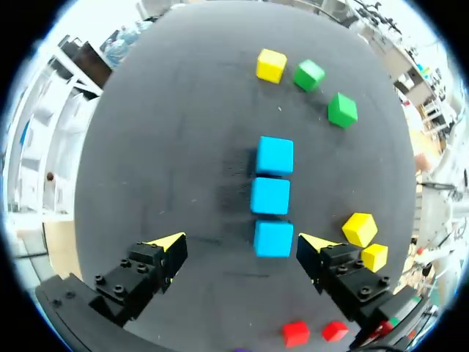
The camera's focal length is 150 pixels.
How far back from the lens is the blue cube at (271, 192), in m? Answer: 0.129 metres
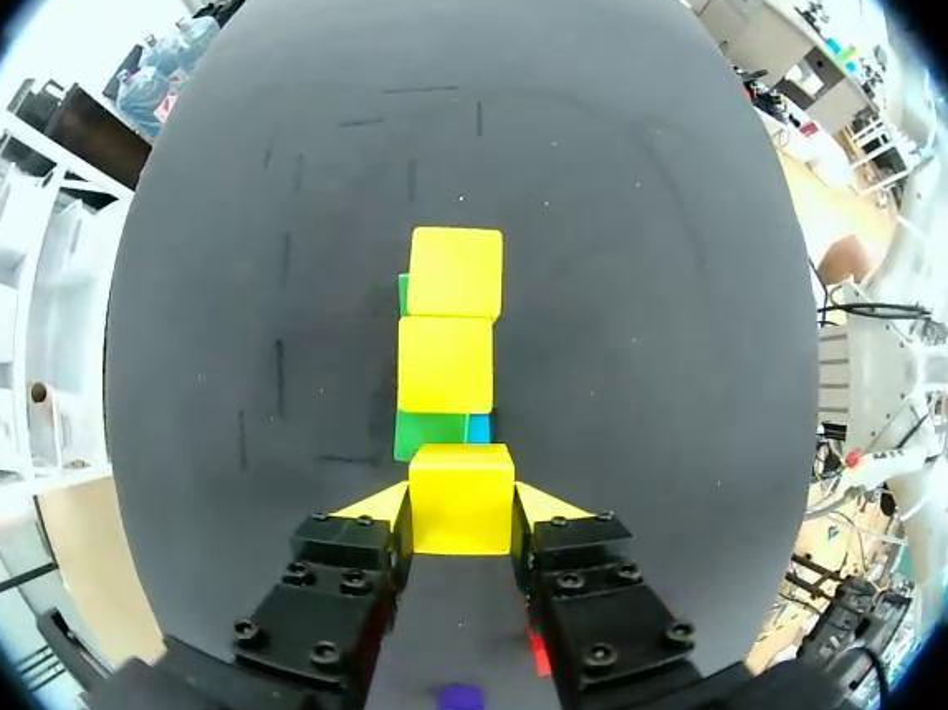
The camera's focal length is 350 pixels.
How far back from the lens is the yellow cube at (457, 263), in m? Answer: 0.113 metres
